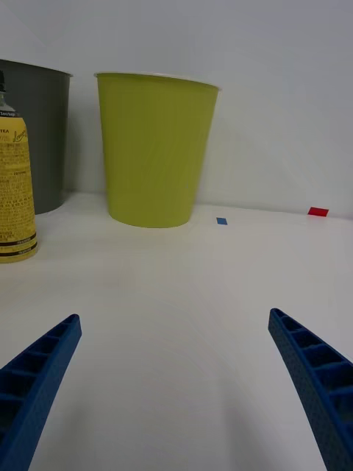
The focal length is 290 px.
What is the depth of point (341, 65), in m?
0.546
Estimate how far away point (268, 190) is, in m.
0.653
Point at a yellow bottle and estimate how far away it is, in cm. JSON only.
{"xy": [15, 192], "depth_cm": 31.8}
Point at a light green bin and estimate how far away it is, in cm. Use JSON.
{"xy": [156, 147], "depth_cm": 43.5}
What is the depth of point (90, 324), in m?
0.264
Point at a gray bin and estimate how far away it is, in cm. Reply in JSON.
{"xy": [36, 132], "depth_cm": 44.5}
